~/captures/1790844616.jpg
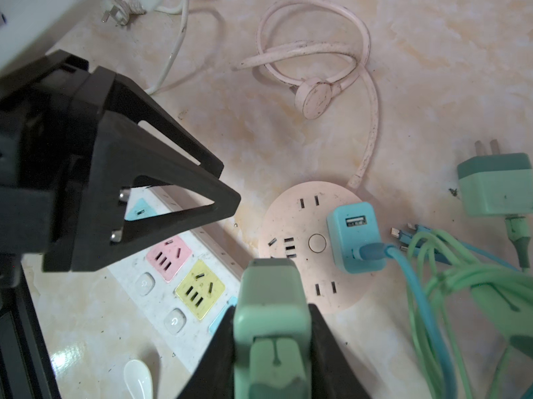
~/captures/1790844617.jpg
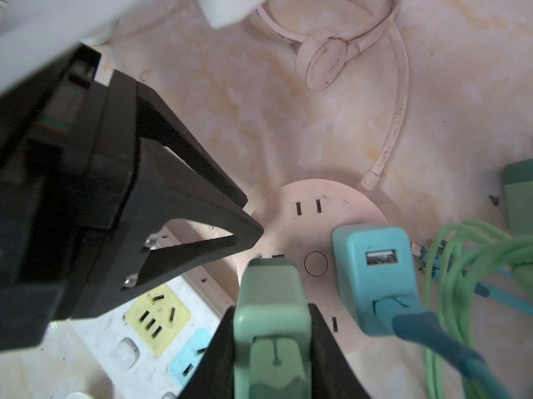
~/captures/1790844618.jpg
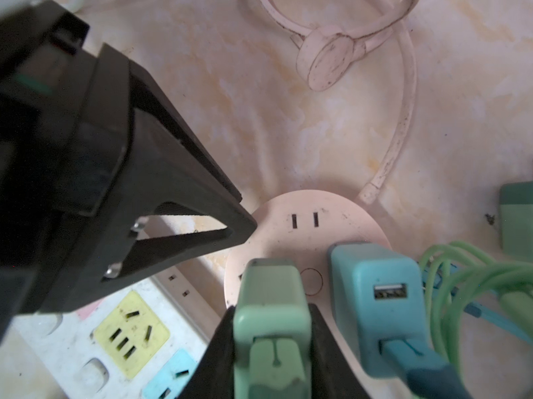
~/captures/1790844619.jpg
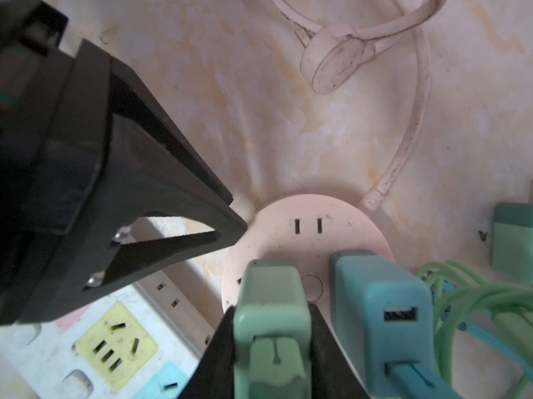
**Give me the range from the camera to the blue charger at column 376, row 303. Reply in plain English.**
Roughly 3.2 inches from the viewpoint.

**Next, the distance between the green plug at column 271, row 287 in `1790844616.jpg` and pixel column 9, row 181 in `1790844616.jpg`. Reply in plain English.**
Estimated: 3.5 inches.

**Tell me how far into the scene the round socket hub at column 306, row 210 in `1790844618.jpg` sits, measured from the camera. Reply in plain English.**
Maybe 5.2 inches.

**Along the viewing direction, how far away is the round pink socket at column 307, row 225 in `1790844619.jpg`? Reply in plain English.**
The depth is 5.0 inches.

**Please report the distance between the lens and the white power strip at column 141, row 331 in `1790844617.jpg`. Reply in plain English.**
I'd say 5.9 inches.

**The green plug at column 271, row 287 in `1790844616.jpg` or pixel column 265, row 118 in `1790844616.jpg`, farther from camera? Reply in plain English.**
Pixel column 265, row 118 in `1790844616.jpg` is further away.

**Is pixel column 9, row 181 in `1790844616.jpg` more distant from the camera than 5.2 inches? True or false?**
false

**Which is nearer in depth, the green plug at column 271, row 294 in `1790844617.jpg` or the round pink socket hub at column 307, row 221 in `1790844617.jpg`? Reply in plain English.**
I'd say the green plug.

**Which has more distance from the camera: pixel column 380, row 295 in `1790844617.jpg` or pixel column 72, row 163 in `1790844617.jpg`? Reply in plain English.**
pixel column 380, row 295 in `1790844617.jpg`

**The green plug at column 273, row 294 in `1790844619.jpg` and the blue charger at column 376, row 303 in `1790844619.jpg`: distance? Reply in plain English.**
~1.5 inches

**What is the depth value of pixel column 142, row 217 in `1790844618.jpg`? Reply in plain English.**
That's 2.7 inches.

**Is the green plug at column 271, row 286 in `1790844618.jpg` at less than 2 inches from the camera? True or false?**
false

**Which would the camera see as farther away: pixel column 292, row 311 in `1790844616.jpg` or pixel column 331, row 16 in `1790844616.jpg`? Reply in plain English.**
Pixel column 331, row 16 in `1790844616.jpg`.

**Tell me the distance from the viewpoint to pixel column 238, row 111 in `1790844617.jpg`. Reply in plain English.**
That's 7.3 inches.

